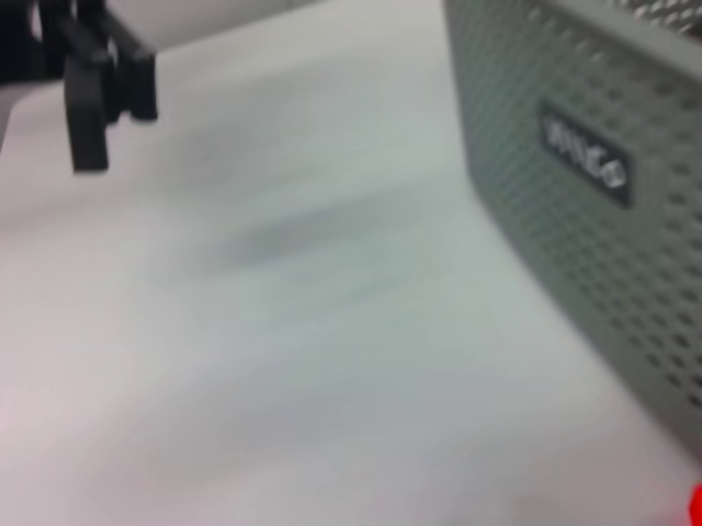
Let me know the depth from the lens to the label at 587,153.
Somewhere near 22.9 cm.

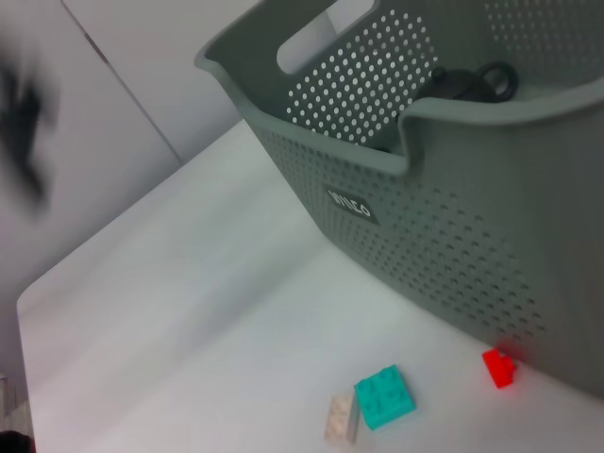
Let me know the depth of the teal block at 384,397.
Somewhere near 36.0 cm.

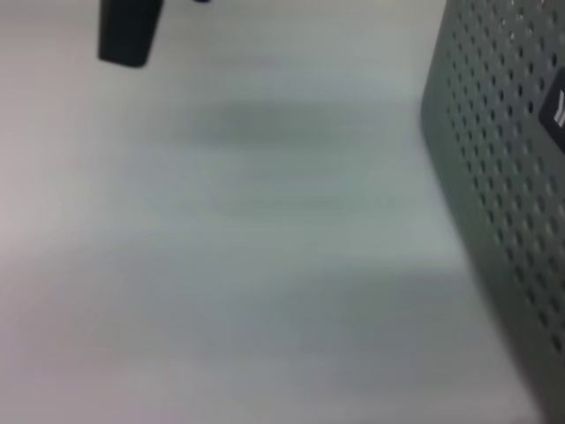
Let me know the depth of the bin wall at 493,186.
Somewhere near 22.9 cm.

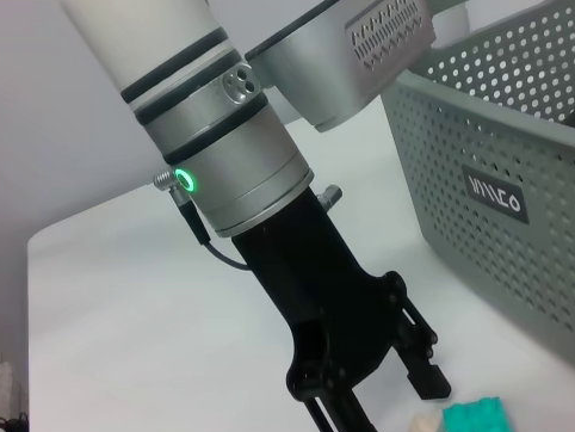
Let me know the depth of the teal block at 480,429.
Somewhere near 38.2 cm.

